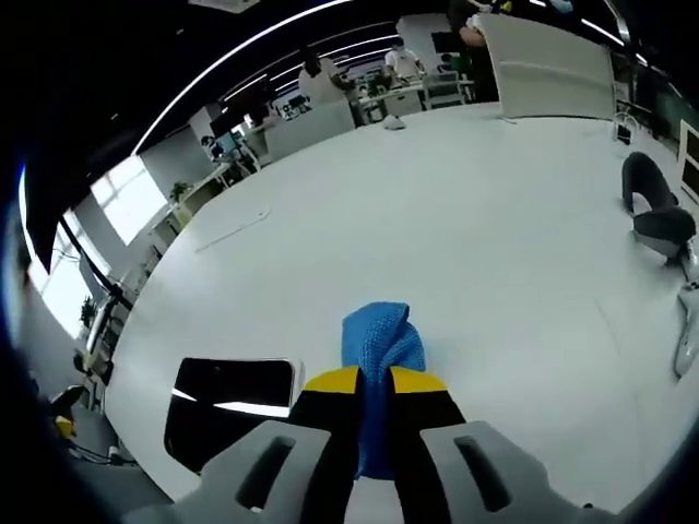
the blue woven cleaning cloth at column 380, row 342 distance from lens = 11.4 centimetres
the white oval desk at column 459, row 218 depth estimate = 26.1 centimetres
pixel column 191, row 285 observed depth = 38.9 centimetres
